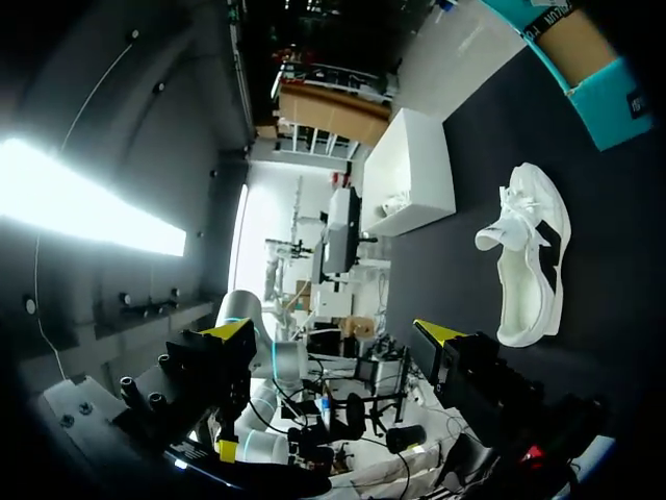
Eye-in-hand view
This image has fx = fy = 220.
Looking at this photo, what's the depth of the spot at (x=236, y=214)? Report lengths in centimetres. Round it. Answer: It's about 449cm away.
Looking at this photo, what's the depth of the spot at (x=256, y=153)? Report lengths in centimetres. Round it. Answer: It's about 475cm away.
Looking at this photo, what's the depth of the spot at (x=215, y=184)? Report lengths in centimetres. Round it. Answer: It's about 446cm away.
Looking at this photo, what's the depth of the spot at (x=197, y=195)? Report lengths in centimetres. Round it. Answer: It's about 374cm away.
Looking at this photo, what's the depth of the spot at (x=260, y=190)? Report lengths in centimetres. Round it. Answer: It's about 477cm away.
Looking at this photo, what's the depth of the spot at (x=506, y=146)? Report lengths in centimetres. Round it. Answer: It's about 32cm away.
